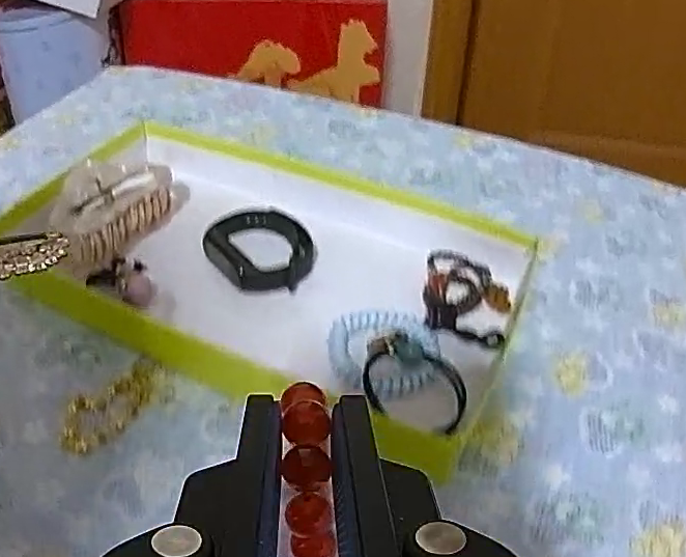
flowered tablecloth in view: yes
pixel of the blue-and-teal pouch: blue-and-teal pouch not visible
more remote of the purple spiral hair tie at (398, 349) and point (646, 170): no purple spiral hair tie visible
